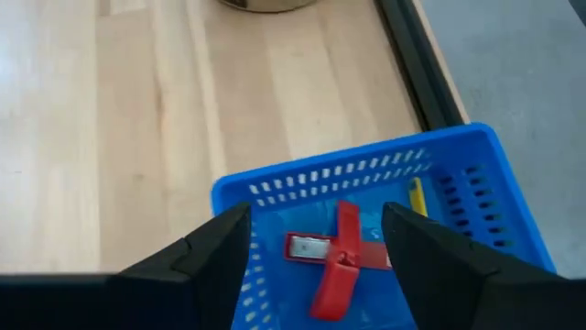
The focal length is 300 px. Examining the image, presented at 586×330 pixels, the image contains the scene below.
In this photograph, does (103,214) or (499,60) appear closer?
(103,214)

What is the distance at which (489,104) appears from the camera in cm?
106.0

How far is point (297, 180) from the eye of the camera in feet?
0.552

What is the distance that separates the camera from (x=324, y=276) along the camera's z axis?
0.176 meters

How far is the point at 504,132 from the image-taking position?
1.031 metres

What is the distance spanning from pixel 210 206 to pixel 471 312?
175mm

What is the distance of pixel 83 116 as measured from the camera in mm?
231

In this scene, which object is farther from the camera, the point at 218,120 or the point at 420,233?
the point at 218,120

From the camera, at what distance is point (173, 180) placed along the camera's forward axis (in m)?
0.215

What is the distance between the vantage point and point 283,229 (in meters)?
0.198

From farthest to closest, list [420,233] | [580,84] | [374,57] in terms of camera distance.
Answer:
[580,84]
[374,57]
[420,233]

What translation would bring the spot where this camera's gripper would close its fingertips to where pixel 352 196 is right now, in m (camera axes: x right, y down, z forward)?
(0.030, 0.003, 0.094)

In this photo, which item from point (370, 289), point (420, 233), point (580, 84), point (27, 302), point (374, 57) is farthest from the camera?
point (580, 84)

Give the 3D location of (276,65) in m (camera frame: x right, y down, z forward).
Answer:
(-0.013, -0.080, 0.238)

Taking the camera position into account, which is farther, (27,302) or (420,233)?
(420,233)

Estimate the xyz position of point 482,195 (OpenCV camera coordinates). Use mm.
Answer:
(107, 17, 165)

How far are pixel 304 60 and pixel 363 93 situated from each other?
0.178ft

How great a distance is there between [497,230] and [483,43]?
1.260 meters

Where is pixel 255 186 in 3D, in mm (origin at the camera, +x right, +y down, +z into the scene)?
(-20, 12, 165)

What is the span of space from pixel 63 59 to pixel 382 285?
0.305 meters

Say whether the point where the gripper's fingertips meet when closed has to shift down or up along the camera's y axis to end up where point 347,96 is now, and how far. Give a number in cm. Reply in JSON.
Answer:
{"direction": "up", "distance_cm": 7.1}

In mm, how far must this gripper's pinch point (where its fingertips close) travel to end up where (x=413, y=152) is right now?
86

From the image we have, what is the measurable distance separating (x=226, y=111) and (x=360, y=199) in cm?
11.9

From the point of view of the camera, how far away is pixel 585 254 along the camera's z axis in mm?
912

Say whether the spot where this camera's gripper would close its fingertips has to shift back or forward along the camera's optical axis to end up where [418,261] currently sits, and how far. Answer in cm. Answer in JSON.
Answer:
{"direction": "back", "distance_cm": 2.8}

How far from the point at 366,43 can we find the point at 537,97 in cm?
117.5

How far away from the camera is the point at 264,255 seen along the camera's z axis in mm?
194
